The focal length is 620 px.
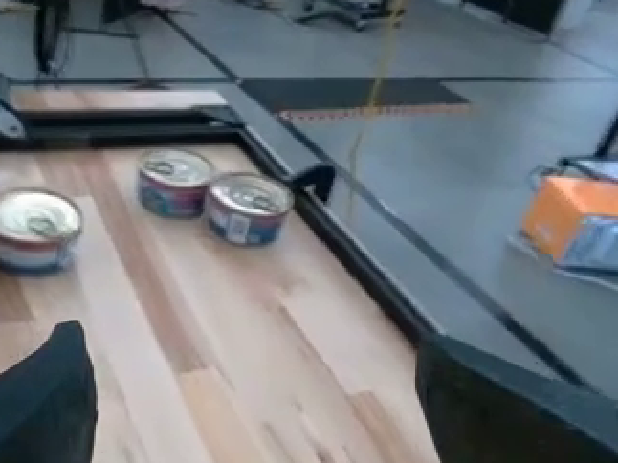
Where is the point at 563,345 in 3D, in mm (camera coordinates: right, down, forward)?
(813, 374, 2164)

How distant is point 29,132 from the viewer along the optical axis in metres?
0.699

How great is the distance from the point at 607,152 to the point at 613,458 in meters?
3.600

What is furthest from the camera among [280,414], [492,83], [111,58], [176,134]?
[492,83]

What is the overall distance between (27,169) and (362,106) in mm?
3004

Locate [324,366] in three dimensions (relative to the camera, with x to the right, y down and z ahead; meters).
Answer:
(0.011, 0.115, 0.535)

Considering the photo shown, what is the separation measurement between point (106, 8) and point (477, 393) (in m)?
4.053

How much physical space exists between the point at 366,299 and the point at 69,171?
1.187ft

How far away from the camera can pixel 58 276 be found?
1.753 ft

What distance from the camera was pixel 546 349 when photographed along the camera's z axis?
2.106 meters

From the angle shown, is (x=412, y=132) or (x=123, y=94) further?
(x=412, y=132)

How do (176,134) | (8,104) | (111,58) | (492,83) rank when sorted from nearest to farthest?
(8,104)
(176,134)
(111,58)
(492,83)

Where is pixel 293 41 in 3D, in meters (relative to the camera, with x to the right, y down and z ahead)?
(-0.124, -1.290, 4.287)

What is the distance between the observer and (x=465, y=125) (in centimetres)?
369.6

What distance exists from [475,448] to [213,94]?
909 millimetres

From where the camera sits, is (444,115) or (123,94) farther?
(444,115)

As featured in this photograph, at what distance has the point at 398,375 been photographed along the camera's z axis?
54.9cm

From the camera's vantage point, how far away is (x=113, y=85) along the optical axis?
3.014m

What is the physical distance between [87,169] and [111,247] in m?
0.157

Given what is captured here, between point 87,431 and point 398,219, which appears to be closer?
point 87,431

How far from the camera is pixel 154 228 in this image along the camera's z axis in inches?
25.05

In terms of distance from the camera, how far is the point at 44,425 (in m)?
0.074

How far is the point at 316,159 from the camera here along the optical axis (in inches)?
112.08
